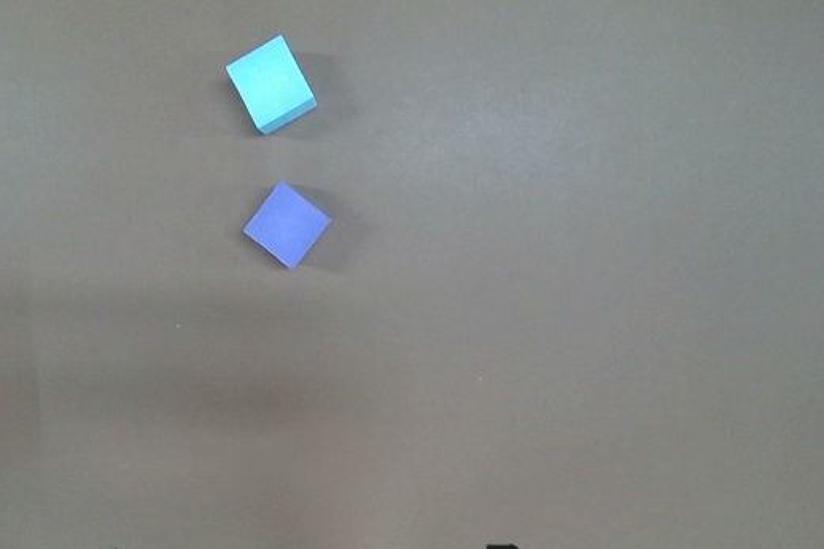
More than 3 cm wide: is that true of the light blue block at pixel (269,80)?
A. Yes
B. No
A
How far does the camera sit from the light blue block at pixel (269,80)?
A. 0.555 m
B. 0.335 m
A
